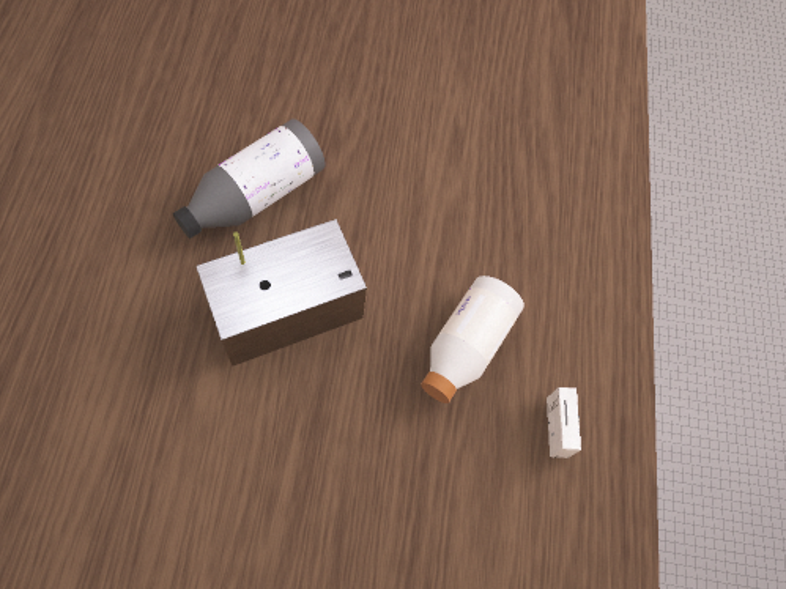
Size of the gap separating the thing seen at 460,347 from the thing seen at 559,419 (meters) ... 0.063 m
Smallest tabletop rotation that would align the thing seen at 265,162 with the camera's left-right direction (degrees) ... 41 degrees
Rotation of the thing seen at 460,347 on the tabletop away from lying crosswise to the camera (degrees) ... 57 degrees
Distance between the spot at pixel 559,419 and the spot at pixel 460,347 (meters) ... 0.108 m
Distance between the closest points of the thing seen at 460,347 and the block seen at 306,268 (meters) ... 0.073 m
